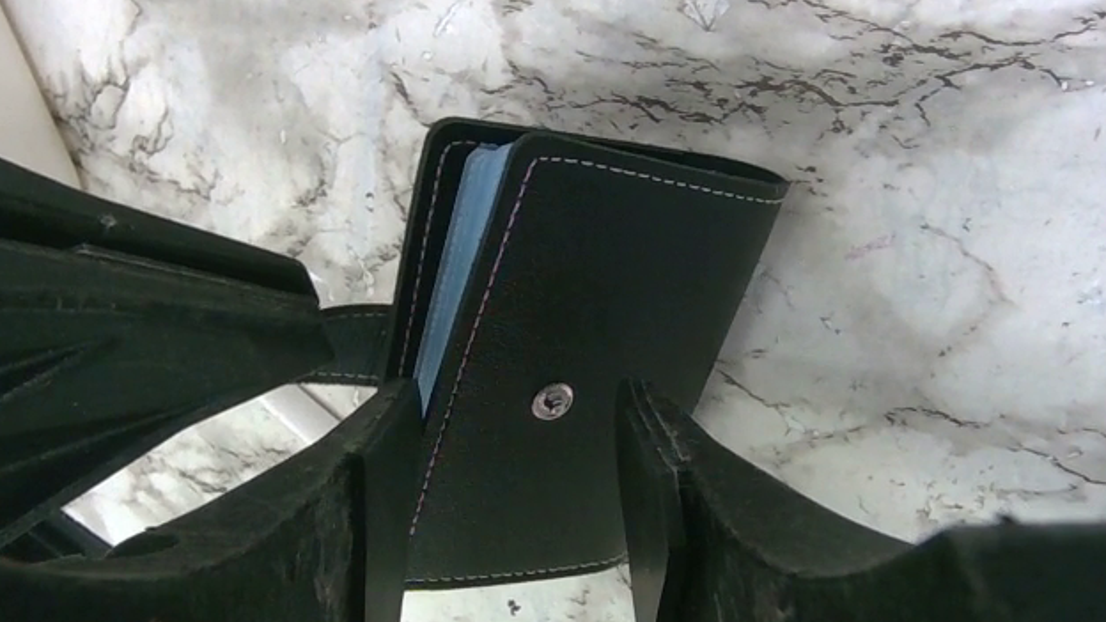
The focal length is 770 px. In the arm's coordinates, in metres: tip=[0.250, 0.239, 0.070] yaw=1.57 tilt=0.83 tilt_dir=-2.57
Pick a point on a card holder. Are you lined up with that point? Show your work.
Card holder: pixel (598, 348)
Going straight down, the gripper lands at: (521, 393)
Offset right in the picture ≈ 0.009 m
Offset up in the picture ≈ 0.007 m
Picture right, in the arm's axes = (cos(yaw), sin(yaw)) = (cos(1.57), sin(1.57)) = (0.001, 1.000)
Picture up, in the arm's axes = (-sin(yaw), cos(yaw)) = (-1.000, 0.001)
Move = offset right × picture right + offset up × picture up = 0.009 × (0.001, 1.000) + 0.007 × (-1.000, 0.001) = (-0.007, 0.009) m
Target = tip + move = (0.250, 0.239) + (-0.007, 0.009) = (0.243, 0.248) m
Distance to move = √((-0.007)² + 0.009²) = 0.011 m
Lined up (within 0.02 m)? 0.011 < 0.02, so yes
